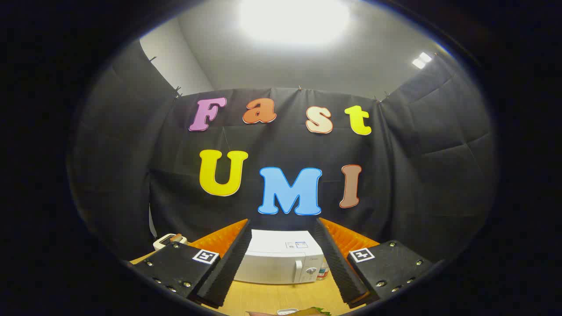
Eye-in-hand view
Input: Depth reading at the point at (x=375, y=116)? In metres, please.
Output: Estimated at 0.913 metres.
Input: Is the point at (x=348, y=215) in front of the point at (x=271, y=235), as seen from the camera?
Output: No
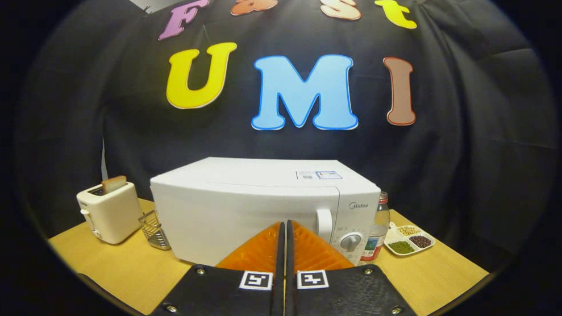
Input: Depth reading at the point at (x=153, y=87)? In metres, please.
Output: Estimated at 0.610 metres.
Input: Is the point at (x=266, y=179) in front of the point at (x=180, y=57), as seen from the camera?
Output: Yes
